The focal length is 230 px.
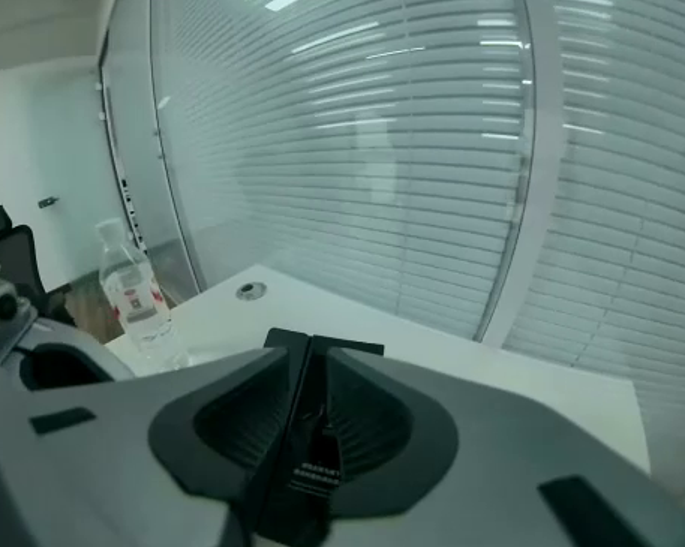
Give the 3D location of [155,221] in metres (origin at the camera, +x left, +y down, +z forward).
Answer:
(1.045, -0.270, 0.995)

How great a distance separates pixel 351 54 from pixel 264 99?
209mm

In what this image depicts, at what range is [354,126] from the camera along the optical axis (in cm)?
31.7

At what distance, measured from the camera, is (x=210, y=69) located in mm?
377

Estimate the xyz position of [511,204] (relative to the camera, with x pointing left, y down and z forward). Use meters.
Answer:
(-0.230, -0.085, 0.262)

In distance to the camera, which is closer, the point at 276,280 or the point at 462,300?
the point at 462,300

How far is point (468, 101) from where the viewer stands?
225 mm

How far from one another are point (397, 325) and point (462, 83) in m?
0.374

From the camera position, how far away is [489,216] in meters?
0.286

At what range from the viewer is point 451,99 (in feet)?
0.765

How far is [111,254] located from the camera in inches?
7.07

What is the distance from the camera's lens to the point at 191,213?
2.390ft

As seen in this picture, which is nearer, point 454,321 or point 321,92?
point 321,92

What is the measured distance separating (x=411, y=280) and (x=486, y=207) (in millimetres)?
173

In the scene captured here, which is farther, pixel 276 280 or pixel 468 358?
pixel 276 280

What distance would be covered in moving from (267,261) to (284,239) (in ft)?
0.360

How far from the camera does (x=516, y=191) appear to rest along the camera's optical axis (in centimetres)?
25.0
